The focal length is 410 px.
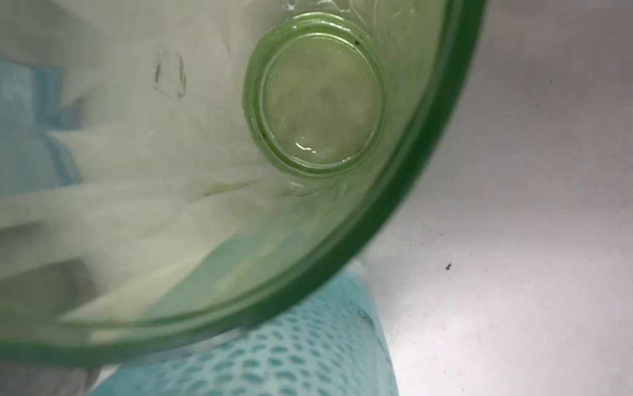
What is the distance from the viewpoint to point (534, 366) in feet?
0.555

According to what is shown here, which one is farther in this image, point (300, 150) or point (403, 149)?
point (300, 150)

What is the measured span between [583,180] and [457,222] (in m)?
0.057

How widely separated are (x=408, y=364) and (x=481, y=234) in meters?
0.066

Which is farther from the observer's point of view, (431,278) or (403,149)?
(431,278)

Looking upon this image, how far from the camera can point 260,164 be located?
187 millimetres

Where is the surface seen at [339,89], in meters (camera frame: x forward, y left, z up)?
(0.178, -0.012, 0.042)

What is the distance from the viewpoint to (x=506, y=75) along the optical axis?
16.3 centimetres

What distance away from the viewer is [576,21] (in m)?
0.156

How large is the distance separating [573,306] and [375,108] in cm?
12.1

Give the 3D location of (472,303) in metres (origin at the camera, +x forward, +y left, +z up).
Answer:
(0.173, -0.071, -0.045)

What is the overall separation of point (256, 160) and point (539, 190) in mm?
122

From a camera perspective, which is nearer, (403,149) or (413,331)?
(403,149)

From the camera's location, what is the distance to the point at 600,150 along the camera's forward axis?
6.18 inches

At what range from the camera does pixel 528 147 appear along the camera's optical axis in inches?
6.43

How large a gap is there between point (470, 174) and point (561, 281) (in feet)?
0.202

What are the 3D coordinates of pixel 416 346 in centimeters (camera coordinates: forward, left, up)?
(18.0, -4.7, -6.4)

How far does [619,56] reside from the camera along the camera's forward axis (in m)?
0.153

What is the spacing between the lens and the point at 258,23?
18.2 centimetres

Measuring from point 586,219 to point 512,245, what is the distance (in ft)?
0.110

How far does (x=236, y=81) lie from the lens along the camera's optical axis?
0.610 feet
